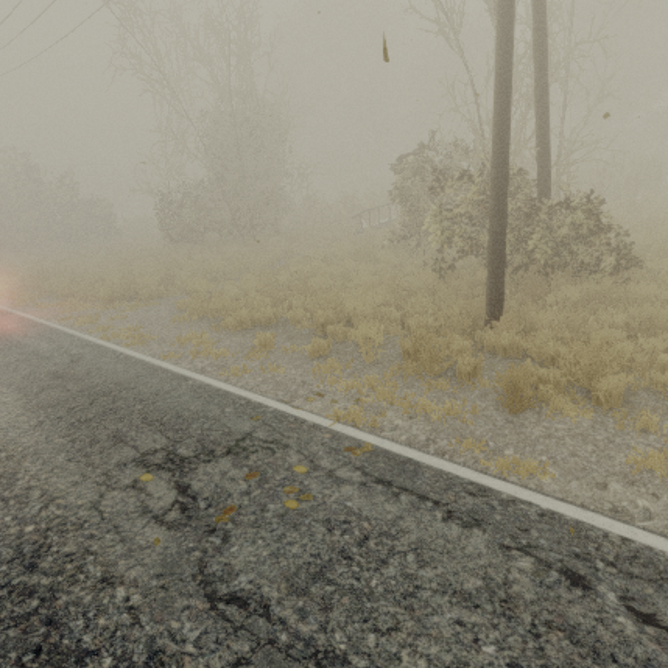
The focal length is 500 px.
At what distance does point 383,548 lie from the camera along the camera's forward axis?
3871mm

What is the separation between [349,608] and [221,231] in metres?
23.2

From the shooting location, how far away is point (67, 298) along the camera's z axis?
16.2 metres

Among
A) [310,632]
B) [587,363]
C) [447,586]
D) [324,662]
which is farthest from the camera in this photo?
[587,363]

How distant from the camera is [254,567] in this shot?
3.74m

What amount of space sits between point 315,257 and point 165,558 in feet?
43.6

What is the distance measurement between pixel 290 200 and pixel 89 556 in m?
20.8

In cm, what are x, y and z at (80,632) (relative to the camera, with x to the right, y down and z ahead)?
(-174, 204, 326)

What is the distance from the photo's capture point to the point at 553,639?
3.08 m

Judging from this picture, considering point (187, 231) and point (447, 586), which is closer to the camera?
point (447, 586)

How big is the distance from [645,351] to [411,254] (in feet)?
31.4

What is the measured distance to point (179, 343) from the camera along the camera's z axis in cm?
1016

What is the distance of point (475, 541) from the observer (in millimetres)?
3908

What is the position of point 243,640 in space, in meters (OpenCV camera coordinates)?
(-0.59, 1.96, 3.15)

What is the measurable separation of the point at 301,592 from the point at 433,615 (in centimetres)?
89

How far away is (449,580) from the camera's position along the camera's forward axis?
11.7ft

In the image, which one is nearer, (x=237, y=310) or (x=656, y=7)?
(x=237, y=310)

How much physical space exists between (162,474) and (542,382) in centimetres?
477

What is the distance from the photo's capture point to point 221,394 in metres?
7.05

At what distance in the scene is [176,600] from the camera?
3483mm

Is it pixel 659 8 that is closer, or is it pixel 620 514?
pixel 620 514

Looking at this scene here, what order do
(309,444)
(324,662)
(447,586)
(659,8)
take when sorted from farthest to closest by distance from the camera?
(659,8) → (309,444) → (447,586) → (324,662)

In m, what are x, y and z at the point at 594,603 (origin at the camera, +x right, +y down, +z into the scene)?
(1.62, 1.70, 3.32)
